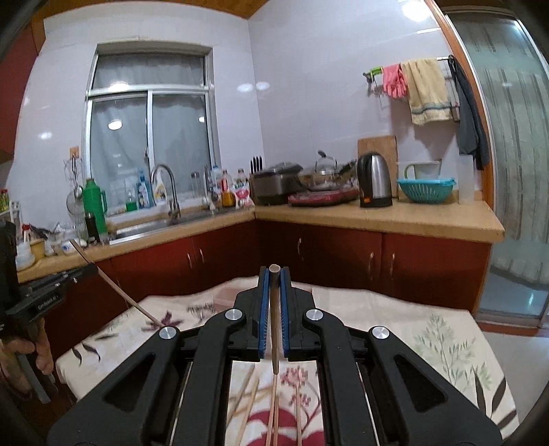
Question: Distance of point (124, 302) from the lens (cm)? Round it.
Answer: About 73 cm.

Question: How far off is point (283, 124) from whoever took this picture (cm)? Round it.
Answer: Roughly 163 cm.

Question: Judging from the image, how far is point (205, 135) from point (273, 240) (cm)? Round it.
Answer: ~120 cm

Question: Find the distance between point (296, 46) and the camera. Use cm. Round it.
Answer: It's 128 cm away.

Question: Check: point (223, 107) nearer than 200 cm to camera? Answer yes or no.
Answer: Yes

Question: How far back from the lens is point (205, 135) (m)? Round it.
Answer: The camera is 1.68 m from point (205, 135).

